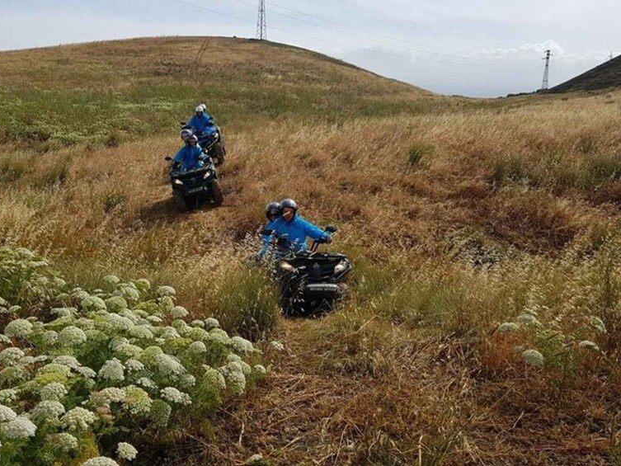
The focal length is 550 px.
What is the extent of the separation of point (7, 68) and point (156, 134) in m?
23.4

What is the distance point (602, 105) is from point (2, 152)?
21145 mm

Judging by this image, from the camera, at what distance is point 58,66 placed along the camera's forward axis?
38042 millimetres

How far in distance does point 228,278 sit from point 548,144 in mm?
9490

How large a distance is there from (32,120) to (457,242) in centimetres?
1842

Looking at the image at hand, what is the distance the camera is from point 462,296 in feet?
14.8

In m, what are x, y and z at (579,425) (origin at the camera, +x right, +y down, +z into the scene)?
(1.47, 1.05, 3.06)

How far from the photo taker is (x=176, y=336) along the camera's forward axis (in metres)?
2.80

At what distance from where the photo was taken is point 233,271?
5.08 m

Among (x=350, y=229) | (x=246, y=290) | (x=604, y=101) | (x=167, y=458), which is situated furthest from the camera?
(x=604, y=101)

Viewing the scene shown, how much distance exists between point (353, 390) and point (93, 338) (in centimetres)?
160

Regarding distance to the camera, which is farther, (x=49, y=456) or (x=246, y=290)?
(x=246, y=290)

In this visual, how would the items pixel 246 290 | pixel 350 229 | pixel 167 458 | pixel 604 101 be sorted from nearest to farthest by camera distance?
pixel 167 458
pixel 246 290
pixel 350 229
pixel 604 101

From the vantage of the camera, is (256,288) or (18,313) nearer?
(18,313)

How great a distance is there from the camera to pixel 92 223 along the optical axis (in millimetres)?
8714

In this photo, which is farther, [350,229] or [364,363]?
[350,229]

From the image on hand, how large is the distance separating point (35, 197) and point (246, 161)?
4.51 meters

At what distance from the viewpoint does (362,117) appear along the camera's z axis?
23518mm

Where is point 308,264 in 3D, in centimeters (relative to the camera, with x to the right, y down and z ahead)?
(-3, 33, 572)

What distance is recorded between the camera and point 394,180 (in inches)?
417

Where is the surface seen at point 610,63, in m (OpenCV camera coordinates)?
(30.07, -17.05, 56.39)

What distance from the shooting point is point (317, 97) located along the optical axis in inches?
1293

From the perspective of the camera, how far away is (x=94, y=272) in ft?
15.5
